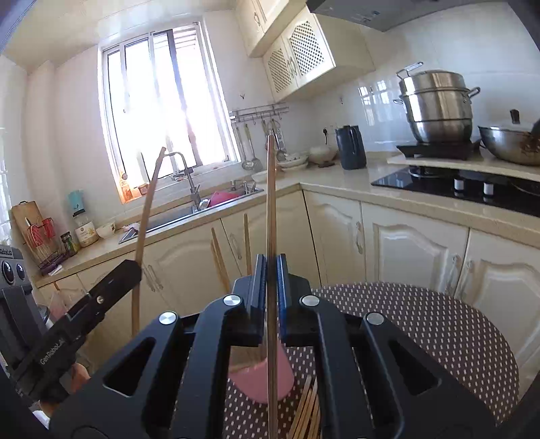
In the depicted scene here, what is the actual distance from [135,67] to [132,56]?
0.132 meters

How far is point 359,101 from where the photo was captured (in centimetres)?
113.0

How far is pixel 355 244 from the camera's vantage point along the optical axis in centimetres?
79.2

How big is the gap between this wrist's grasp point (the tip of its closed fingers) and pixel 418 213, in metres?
0.524

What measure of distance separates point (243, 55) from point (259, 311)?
1.770 m

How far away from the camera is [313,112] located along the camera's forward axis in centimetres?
160.1

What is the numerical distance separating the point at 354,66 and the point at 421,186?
738mm

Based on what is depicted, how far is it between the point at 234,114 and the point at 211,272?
1093 millimetres

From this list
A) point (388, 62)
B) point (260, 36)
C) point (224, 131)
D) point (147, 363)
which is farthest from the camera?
point (224, 131)

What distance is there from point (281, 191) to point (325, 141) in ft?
2.810

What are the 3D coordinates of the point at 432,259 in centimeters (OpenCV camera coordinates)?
(46.1, 14.8, 44.9)

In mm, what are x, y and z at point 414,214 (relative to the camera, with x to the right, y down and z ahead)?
(400, 18, 480)

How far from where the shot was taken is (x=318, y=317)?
2.76 inches

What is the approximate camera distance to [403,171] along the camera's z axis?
2.413 feet

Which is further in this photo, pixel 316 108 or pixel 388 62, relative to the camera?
pixel 316 108

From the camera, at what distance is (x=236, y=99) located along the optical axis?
1380mm

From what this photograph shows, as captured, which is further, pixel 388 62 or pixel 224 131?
pixel 224 131

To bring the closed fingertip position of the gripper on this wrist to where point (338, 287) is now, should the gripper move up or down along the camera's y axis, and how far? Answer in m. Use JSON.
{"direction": "down", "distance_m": 0.131}

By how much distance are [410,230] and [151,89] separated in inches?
70.42

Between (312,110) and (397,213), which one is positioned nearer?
(397,213)

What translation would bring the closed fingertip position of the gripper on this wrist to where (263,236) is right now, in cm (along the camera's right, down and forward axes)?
(-4.2, 10.5, 88.5)

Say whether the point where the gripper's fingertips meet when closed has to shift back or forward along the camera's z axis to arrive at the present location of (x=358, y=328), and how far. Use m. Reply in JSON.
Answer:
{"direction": "back", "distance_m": 0.061}

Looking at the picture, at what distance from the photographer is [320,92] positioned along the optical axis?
134.1 cm

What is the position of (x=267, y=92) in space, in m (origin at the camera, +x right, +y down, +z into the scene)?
(-0.031, -0.897, 1.447)

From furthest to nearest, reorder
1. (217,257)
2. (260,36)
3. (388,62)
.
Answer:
1. (260,36)
2. (388,62)
3. (217,257)

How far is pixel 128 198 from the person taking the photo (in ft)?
4.001

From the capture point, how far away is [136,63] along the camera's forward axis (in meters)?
1.092
